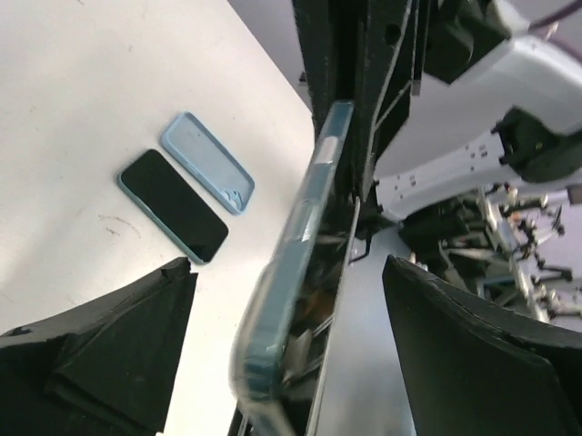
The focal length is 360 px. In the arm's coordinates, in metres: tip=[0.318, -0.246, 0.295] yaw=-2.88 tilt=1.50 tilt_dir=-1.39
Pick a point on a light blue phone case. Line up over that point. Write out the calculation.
Light blue phone case: at (128, 193)
Where the gripper would land: (48, 355)
Error right in the image ≈ 0.016 m
Error up in the image ≈ 0.176 m
Image right, in the arm's axes = (cos(yaw), sin(yaw)) = (cos(-2.88), sin(-2.88)) = (-0.966, -0.259)
Image up, in the arm's axes = (-sin(yaw), cos(yaw)) = (0.259, -0.966)
Move = error right × image right + error up × image up = 0.016 × (-0.966, -0.259) + 0.176 × (0.259, -0.966) = (0.030, -0.174) m
Target = tip + move = (0.318, -0.246) + (0.030, -0.174) = (0.348, -0.420) m
Distance to move = √(0.030² + (-0.174)²) = 0.177 m
Already lined up (within 0.02 m)? 0.177 ≥ 0.02, so no
